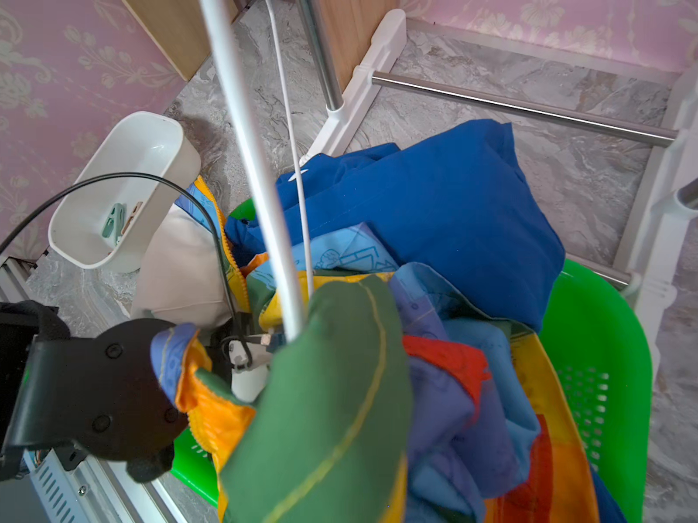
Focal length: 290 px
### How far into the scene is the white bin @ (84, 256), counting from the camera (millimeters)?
414 millimeters

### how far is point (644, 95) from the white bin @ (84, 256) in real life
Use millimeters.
785 millimeters

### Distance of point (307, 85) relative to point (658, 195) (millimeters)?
474 millimeters

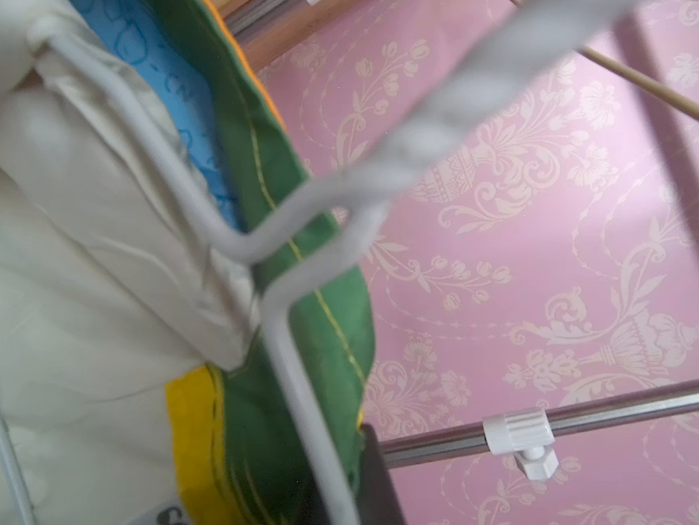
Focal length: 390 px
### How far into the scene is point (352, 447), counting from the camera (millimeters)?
79 millimeters

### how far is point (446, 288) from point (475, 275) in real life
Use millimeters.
43 millimeters

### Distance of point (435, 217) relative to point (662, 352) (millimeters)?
313 millimeters

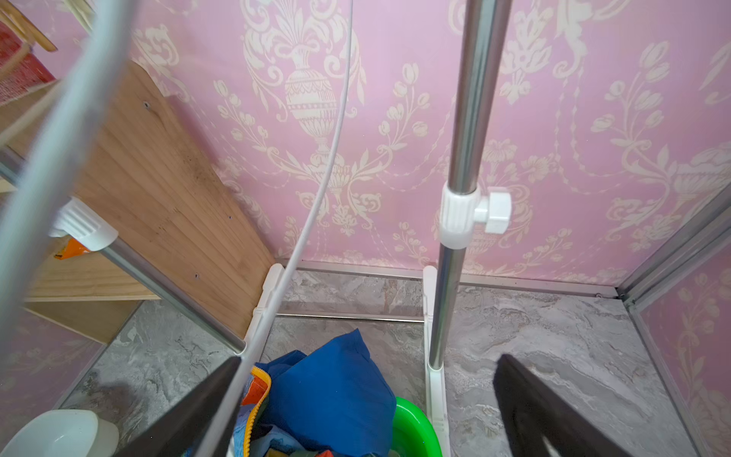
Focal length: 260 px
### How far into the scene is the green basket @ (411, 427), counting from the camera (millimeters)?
361 millimeters

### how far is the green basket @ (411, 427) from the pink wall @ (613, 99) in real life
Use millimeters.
479 millimeters

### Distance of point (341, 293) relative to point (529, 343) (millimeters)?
395 millimeters

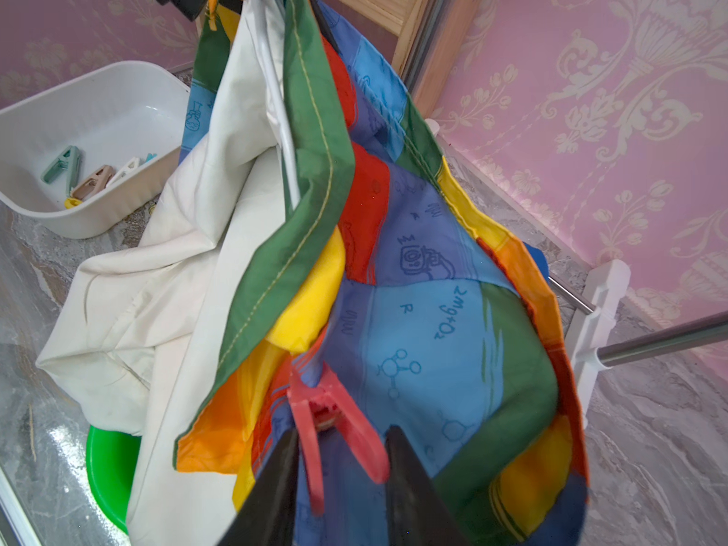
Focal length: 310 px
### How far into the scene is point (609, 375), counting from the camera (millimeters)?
480 millimeters

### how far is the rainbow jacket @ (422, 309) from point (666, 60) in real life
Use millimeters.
486 millimeters

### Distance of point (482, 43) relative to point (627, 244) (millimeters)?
382 millimeters

